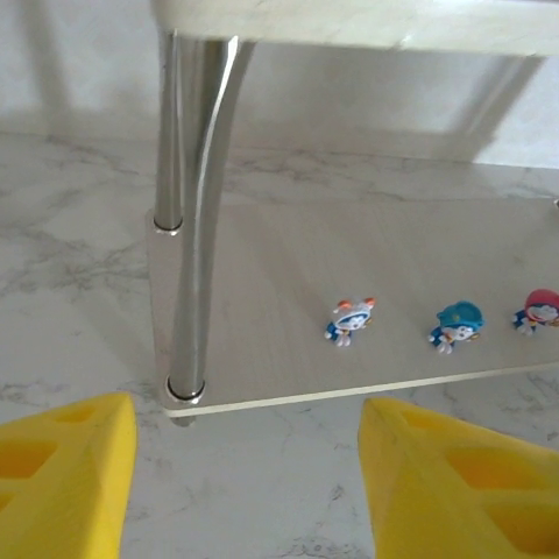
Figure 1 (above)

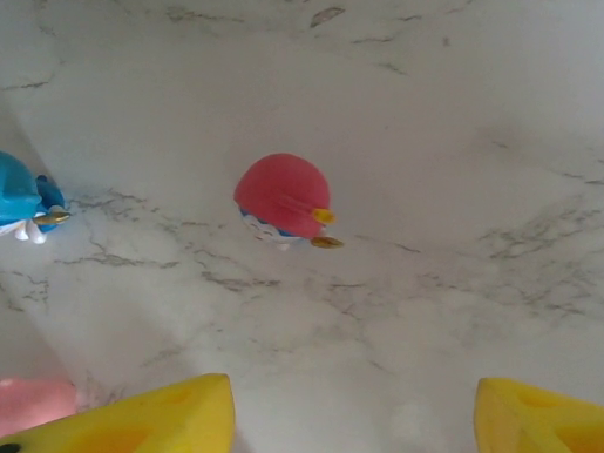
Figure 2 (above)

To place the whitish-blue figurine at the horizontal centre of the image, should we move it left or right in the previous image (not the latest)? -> Left.
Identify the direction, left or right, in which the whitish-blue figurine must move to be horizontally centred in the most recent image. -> Right.
